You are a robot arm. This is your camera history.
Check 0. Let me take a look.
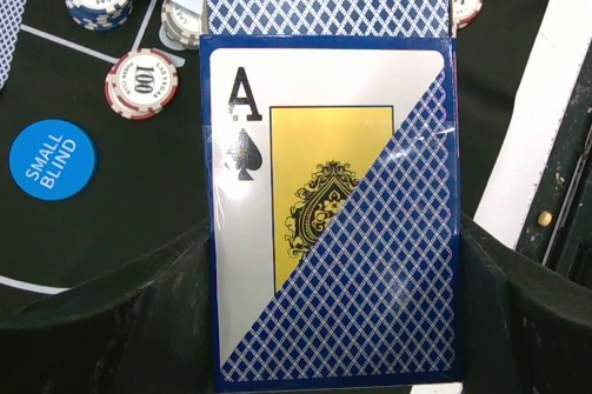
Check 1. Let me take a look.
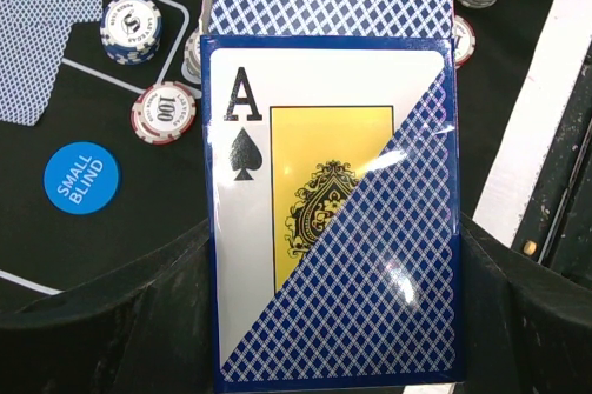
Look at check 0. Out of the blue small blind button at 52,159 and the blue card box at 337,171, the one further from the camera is the blue small blind button.
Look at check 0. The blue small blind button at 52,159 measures 5.2cm across.
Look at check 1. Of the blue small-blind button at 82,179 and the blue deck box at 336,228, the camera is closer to the blue deck box.
